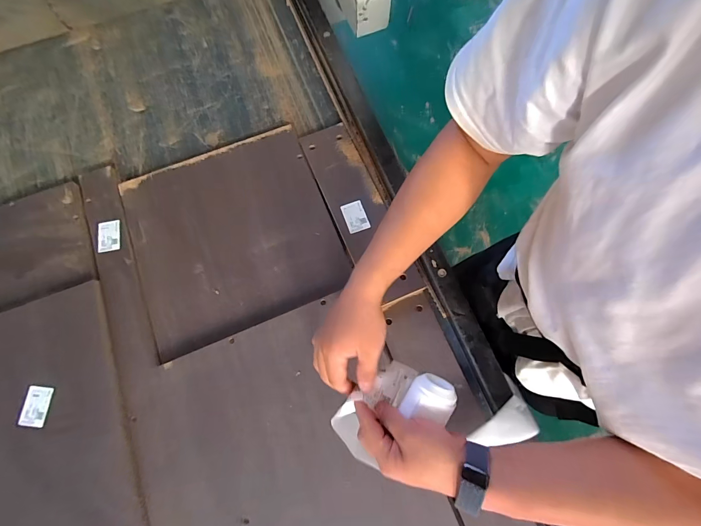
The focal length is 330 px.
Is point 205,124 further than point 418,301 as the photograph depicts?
Yes

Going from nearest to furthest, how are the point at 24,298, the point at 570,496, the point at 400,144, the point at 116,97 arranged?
1. the point at 570,496
2. the point at 24,298
3. the point at 116,97
4. the point at 400,144

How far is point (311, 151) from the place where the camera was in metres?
0.668

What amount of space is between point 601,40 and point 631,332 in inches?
7.84

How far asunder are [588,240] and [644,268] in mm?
43

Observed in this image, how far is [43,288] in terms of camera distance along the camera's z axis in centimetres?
61.0

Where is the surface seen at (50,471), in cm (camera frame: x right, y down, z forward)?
(-47.8, 33.2, 52.2)

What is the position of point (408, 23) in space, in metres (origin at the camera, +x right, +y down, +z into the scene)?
(0.320, -1.324, 1.813)

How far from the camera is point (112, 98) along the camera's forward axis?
2.387ft

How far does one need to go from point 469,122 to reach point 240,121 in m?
0.550

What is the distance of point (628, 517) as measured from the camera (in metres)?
0.279

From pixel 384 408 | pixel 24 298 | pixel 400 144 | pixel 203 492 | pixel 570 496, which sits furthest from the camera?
pixel 400 144

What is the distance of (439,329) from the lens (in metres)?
0.579

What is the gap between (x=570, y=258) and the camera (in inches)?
11.02

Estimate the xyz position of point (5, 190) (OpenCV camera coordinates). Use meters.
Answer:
(-0.708, -0.148, 0.673)

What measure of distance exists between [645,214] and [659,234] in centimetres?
1.4

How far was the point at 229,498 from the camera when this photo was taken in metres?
0.508

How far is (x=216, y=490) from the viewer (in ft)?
1.675

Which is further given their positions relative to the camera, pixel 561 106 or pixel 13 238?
pixel 13 238

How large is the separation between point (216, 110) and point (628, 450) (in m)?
0.860

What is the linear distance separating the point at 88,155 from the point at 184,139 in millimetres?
204

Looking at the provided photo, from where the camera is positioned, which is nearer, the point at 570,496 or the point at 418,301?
the point at 570,496

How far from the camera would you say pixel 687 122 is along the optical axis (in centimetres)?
16.0
